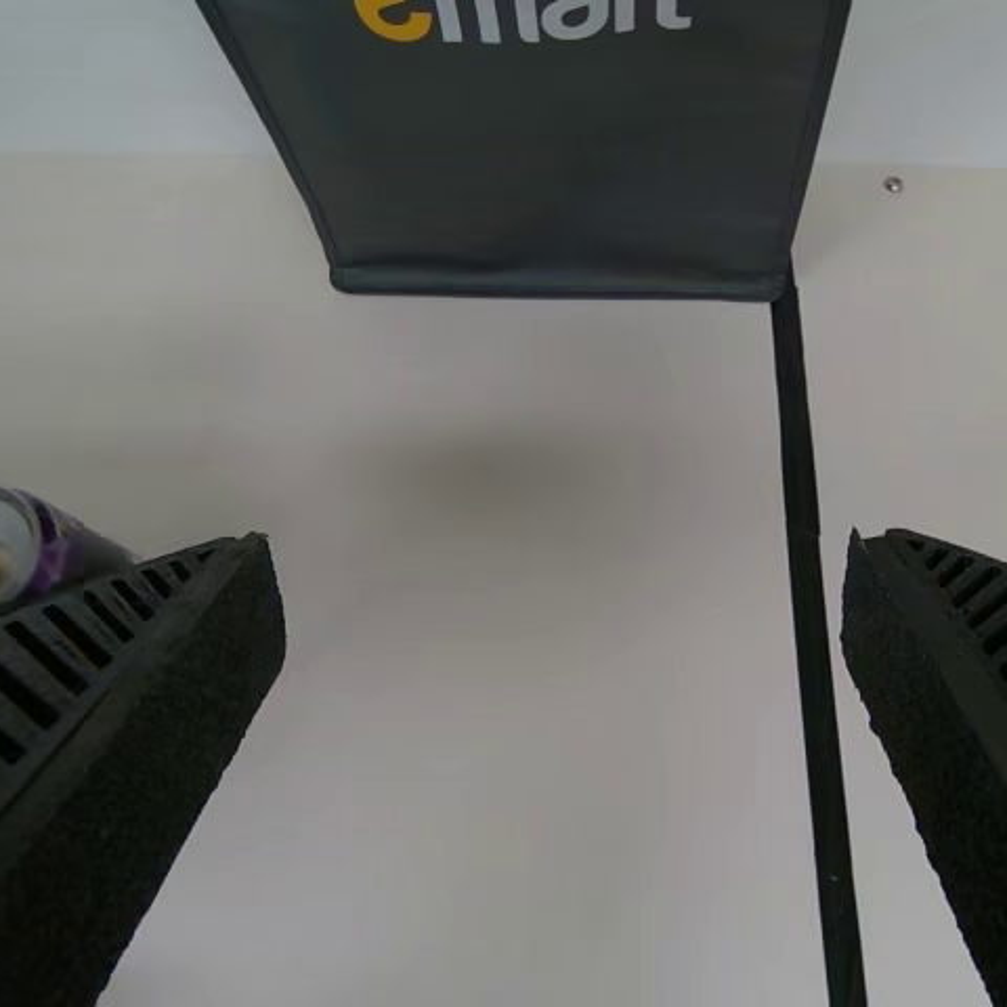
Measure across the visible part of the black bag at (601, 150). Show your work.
Actual span: about 28.6 cm
Edges: (280, 150), (812, 150)
Span in the image = 812 - 280 = 532 px
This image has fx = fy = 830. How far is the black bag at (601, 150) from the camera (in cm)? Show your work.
Depth = focal length * actual span / span in the image = 830 * 28.6 / 532 = 44.6 cm
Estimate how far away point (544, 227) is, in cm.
48.9
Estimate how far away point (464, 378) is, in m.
0.509
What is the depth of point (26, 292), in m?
0.533
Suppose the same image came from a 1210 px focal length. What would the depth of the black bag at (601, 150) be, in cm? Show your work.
Depth = focal length * actual span / span in the image = 1210 * 28.6 / 532 = 65.0 cm
